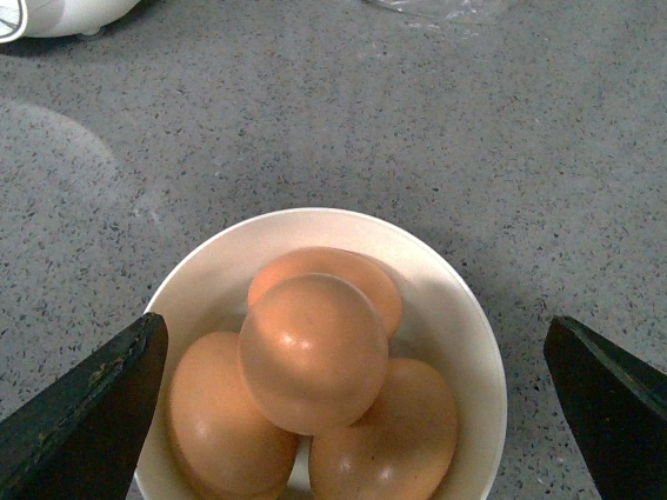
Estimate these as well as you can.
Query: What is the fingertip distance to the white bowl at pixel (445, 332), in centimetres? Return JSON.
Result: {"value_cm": 7.5}
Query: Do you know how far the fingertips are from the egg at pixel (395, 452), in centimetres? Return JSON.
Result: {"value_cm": 5.7}
